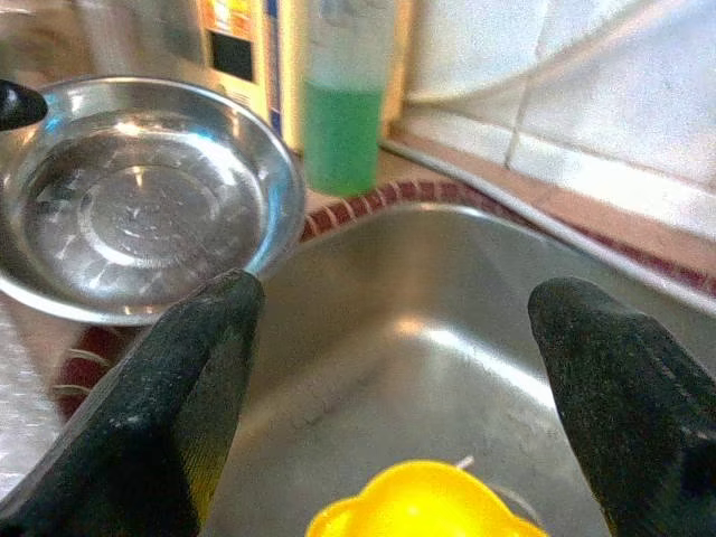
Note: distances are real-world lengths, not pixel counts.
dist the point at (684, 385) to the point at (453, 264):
0.336 m
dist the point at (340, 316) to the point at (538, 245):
0.168 m
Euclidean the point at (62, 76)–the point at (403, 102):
0.314 m
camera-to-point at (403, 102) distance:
0.477 m
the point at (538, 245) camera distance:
0.345 m
